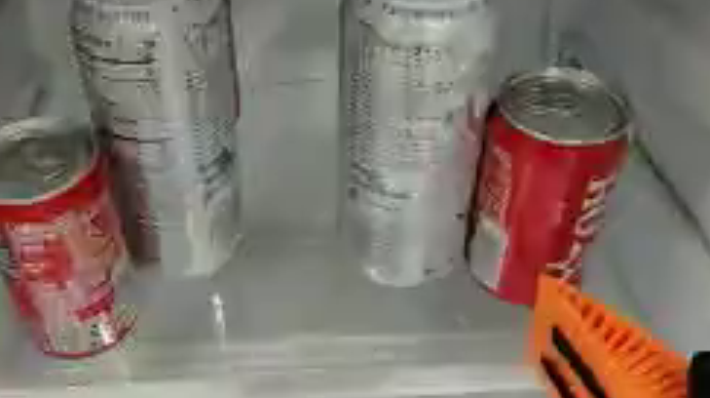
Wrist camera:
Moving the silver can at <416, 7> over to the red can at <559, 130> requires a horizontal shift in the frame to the right.
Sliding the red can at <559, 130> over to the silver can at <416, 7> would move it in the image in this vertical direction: up.
